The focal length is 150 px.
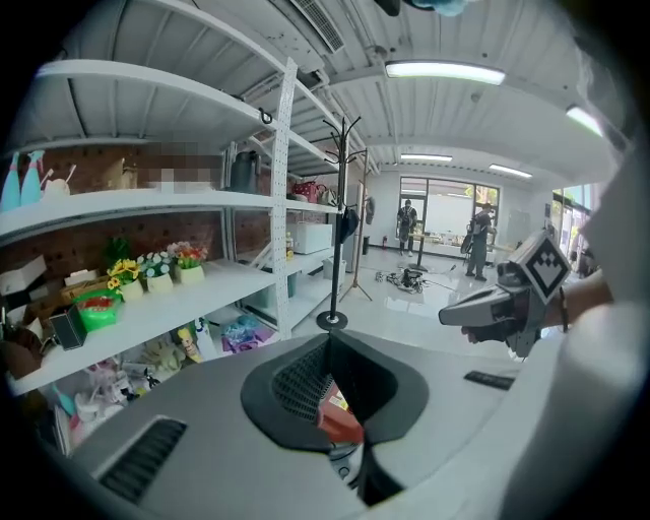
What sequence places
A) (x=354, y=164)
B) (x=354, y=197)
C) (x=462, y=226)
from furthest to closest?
(x=462, y=226), (x=354, y=164), (x=354, y=197)

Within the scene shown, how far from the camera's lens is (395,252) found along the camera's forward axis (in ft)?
15.203

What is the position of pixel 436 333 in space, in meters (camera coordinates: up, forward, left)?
(-0.711, 1.165, -1.021)

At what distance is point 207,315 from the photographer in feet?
3.242

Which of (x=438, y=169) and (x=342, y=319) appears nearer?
(x=342, y=319)

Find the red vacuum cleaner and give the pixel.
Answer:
[340,420]

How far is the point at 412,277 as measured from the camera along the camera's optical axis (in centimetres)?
215.7

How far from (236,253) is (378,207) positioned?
4794 mm

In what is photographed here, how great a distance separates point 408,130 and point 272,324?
3.934m

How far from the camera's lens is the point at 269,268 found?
102.2cm

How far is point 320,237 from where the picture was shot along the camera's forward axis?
1.410 m

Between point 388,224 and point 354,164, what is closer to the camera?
point 354,164

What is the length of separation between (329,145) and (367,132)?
1.312 meters

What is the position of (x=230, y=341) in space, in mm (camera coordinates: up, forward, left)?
(-479, 723, 547)

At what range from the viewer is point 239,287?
26.08 inches

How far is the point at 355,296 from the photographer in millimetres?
1882

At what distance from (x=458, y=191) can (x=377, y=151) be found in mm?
3085

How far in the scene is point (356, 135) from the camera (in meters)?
2.312
